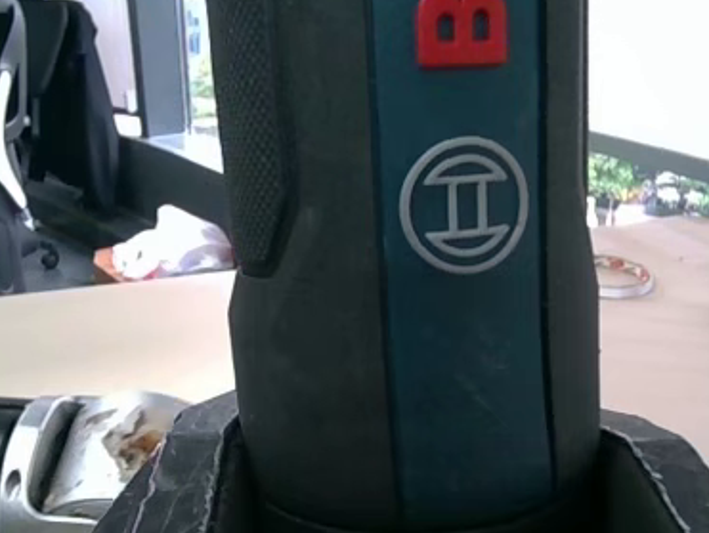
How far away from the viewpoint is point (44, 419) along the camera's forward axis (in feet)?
0.763

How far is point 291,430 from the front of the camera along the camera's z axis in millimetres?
70

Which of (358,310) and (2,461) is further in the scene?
(2,461)

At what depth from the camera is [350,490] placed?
6.9 cm

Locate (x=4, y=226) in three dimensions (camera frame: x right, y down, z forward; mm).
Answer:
(-731, -85, 1570)

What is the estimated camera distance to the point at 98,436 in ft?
0.755

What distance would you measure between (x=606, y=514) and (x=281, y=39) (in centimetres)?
5.7

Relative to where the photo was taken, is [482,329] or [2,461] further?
[2,461]

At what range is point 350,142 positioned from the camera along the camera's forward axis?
6.4cm

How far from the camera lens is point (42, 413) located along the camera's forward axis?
0.768ft

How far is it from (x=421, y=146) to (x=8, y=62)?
5.491 ft

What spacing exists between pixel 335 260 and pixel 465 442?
0.068ft

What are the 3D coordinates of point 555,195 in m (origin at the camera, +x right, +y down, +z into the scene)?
(0.018, -0.006, 0.067)

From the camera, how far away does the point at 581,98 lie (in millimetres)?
68

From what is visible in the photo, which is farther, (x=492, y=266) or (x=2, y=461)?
(x=2, y=461)

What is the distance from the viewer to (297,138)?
6.5 cm

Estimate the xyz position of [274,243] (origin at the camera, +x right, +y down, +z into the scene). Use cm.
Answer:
(-0.7, -0.2, 6.8)

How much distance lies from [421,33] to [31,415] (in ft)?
0.699

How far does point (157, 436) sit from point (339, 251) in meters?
0.182

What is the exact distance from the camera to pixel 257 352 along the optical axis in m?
0.071
